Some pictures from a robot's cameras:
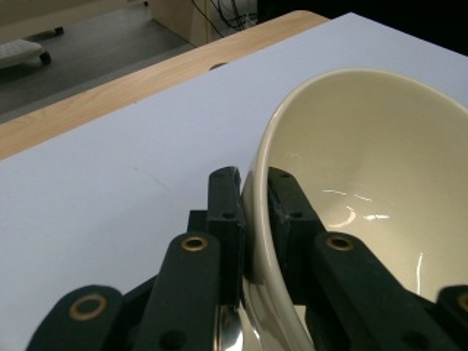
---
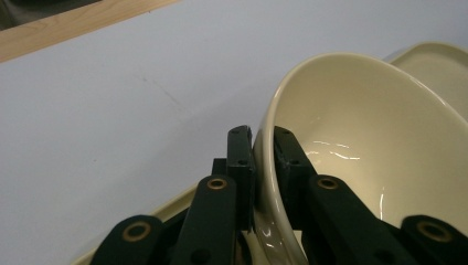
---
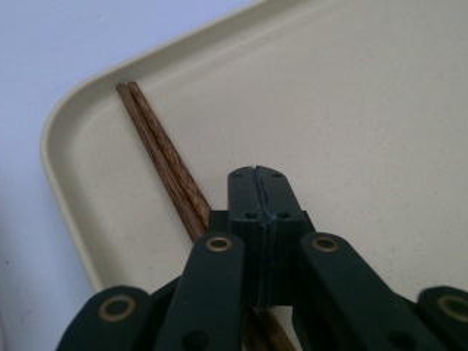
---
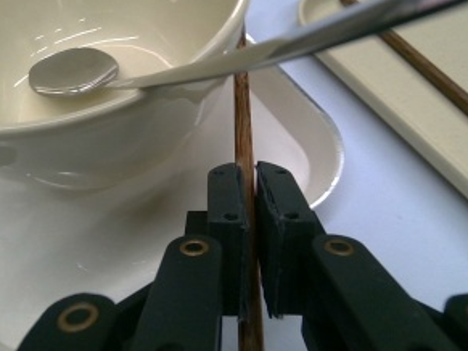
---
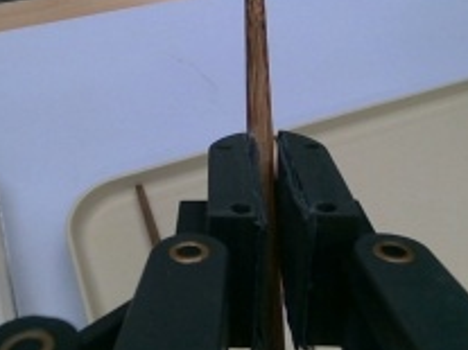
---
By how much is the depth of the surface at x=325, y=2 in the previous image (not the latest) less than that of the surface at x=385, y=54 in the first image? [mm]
243 millimetres
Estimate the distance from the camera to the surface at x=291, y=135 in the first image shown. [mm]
125 millimetres
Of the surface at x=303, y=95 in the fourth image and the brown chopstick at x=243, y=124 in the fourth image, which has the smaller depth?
The brown chopstick at x=243, y=124 in the fourth image
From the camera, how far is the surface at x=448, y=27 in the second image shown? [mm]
266 millimetres
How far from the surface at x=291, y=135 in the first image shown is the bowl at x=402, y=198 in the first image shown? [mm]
62 millimetres
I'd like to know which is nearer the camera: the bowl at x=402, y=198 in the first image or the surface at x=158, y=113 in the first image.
The bowl at x=402, y=198 in the first image
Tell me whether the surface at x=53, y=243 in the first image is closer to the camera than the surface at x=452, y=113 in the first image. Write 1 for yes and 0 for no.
0
